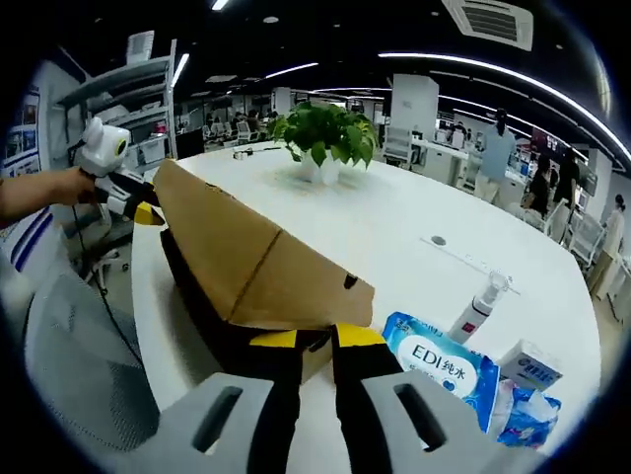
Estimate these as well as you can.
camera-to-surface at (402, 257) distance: 38.3 centimetres
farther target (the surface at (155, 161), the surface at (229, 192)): the surface at (155, 161)
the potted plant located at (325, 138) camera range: 59.3 centimetres
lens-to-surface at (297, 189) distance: 67.3 centimetres
